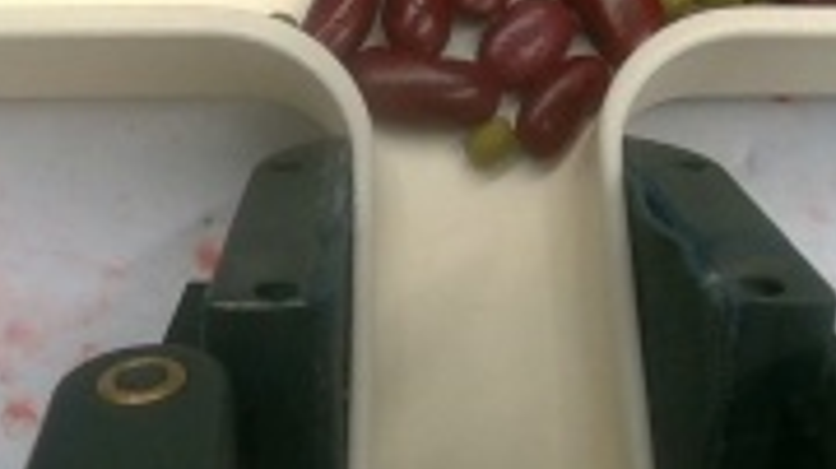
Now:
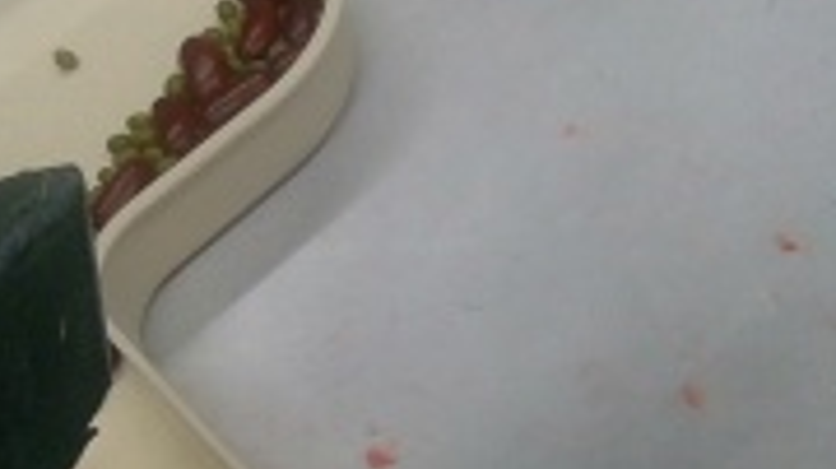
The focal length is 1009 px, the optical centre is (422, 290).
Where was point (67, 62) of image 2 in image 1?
out of view
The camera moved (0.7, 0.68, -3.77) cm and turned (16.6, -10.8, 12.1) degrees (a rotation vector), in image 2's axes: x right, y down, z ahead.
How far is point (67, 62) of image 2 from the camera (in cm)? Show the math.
Same point in image 1: out of view, so can't triangulate
Estimated depth ≈ 20.6 cm
